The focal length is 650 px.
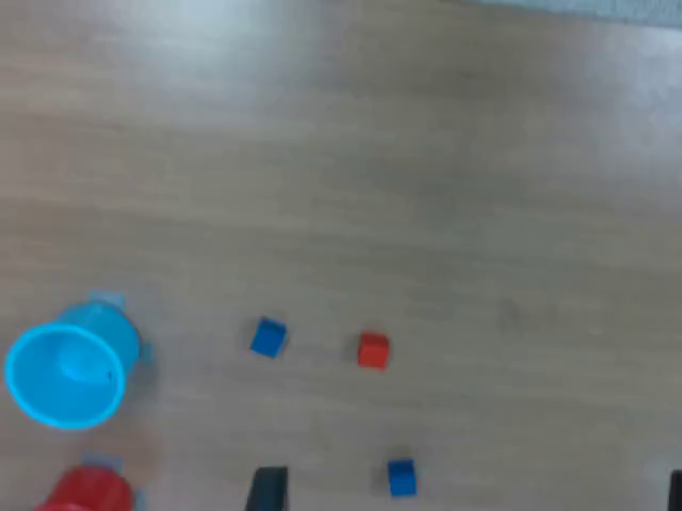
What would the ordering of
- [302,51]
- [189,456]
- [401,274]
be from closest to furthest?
[302,51] < [401,274] < [189,456]

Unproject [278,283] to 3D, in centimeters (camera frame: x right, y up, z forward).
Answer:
(-5.7, -2.4, 60.6)

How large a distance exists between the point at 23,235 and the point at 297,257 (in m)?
0.24

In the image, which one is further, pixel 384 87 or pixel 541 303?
pixel 541 303

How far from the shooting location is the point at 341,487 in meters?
0.68

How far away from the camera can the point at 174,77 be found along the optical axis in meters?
0.55

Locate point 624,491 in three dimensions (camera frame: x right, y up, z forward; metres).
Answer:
(0.294, -0.242, 0.680)

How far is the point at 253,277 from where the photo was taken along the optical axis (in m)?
0.60

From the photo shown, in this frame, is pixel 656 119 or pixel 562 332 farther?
pixel 562 332

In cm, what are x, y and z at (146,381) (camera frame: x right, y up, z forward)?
(-18.8, -12.0, 63.5)

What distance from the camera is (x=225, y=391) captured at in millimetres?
640

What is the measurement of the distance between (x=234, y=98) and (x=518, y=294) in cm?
31.3

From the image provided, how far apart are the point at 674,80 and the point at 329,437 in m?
0.45

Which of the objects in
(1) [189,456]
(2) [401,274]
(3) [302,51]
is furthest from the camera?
(1) [189,456]

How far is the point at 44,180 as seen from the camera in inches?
22.63

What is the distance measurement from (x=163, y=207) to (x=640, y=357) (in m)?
0.47

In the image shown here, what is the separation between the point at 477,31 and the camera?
0.54 m

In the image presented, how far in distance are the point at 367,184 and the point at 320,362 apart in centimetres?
18.1

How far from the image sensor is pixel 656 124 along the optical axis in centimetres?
56.6

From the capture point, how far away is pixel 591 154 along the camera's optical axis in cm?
57.3

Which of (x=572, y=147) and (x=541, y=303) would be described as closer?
(x=572, y=147)

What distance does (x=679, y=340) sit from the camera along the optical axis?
628 millimetres

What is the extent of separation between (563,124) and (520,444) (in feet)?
1.05
